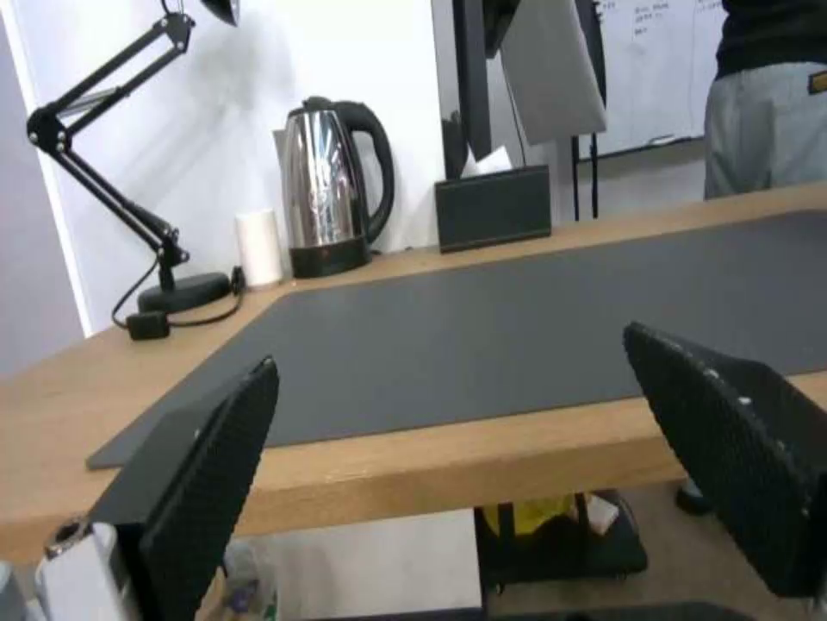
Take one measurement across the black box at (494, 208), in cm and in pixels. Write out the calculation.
Real size: about 19.7 cm
Opposite edges: (438, 218), (549, 199)
Apparent size = sqrt((549 - 438)^2 + (218 - 199)^2) = 113 px
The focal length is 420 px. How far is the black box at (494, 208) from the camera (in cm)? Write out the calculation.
Distance from the camera = focal length * real size / apparent size = 420 * 19.7 / 113 = 73.2 cm
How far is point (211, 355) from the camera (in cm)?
42.8
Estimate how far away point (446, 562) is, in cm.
101.1
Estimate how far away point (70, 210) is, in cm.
90.2
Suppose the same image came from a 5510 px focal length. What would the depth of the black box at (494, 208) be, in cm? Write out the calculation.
Distance from the camera = focal length * real size / apparent size = 5510 * 19.7 / 113 = 960.6 cm
